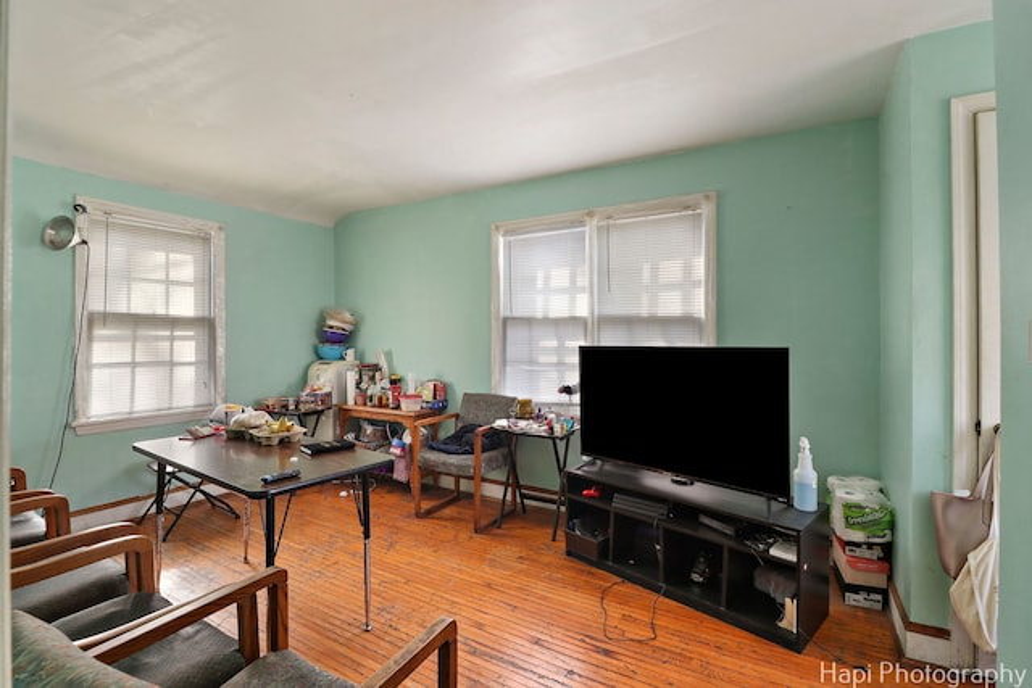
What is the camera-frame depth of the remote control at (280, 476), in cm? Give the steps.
Opposite edges: (260, 481), (300, 472)
True span parallel to the image plane ≈ 17.4 cm
Span in pixels = √((300 - 260)² + (481 - 472)²) = 41 px
Focal length ≈ 470 px
Depth = focal length · true span / span in pixels = 470 · 17.4 / 41 = 199.5 cm
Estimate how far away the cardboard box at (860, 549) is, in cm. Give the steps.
Opposite edges: (839, 547), (892, 551)
True span parallel to the image plane ≈ 26.8 cm
Span in pixels = √((892 - 839)² + (551 - 547)²) = 53 px
Depth = focal length · true span / span in pixels = 470 · 26.8 / 53 = 237.7 cm
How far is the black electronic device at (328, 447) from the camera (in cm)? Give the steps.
Opposite edges: (300, 450), (355, 443)
True span parallel to the image plane ≈ 29.8 cm
Span in pixels = √((355 - 300)² + (450 - 443)²) = 55 px
Depth = focal length · true span / span in pixels = 470 · 29.8 / 55 = 254.7 cm
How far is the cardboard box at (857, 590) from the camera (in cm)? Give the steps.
Opposite edges: (835, 580), (888, 604)
True span parallel to the image plane ≈ 29.6 cm
Span in pixels = √((888 - 835)² + (604 - 580)²) = 58 px
Depth = focal length · true span / span in pixels = 470 · 29.6 / 58 = 239.9 cm
